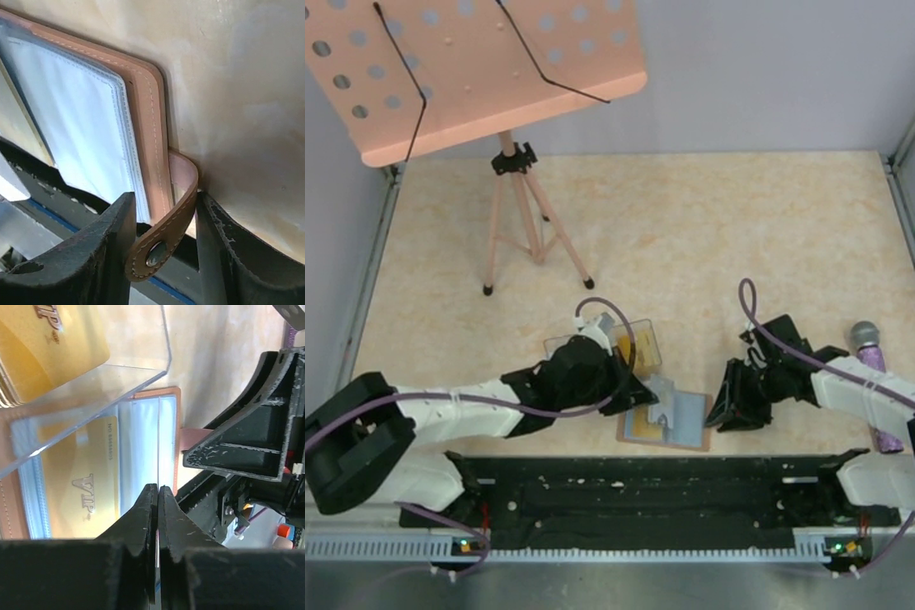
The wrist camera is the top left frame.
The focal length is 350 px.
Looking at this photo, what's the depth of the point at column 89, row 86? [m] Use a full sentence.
Relative to the camera, the point at column 89, row 86 sits at a depth of 0.127m.

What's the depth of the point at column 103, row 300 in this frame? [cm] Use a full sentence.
The distance from the camera to the point at column 103, row 300 is 7.9cm.

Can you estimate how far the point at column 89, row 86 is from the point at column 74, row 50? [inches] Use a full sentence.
distance from the point at column 74, row 50 to the point at column 89, row 86 is roughly 0.5in

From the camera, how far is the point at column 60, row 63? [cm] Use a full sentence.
The point at column 60, row 63 appears at a camera distance of 12.9cm.

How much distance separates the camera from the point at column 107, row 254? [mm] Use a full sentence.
The camera sees the point at column 107, row 254 at a depth of 86mm.

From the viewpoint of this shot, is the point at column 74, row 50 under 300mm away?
Yep.

